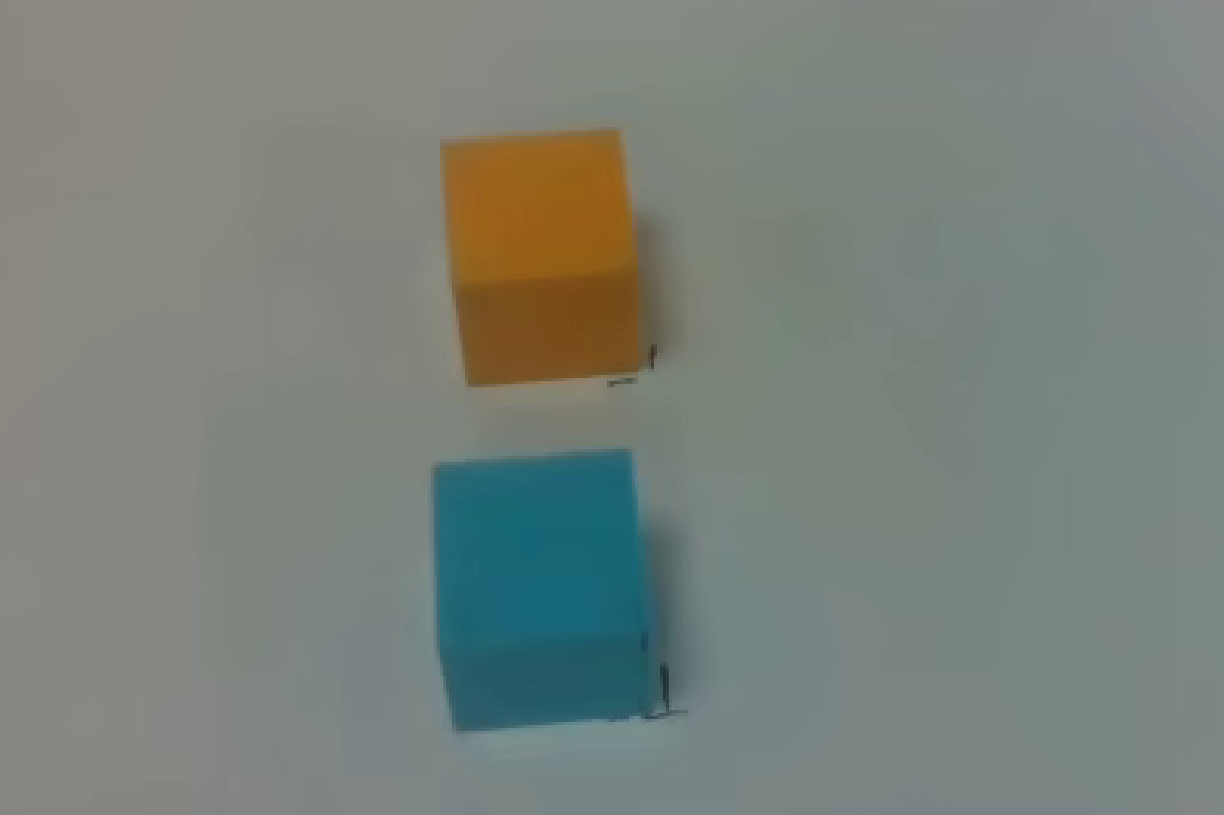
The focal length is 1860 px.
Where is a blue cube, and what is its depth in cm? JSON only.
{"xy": [540, 568], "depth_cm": 35.7}
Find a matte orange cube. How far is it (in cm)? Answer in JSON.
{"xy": [540, 212], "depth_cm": 40.3}
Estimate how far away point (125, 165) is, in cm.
46.0
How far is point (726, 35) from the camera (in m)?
0.49
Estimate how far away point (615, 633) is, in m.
0.35
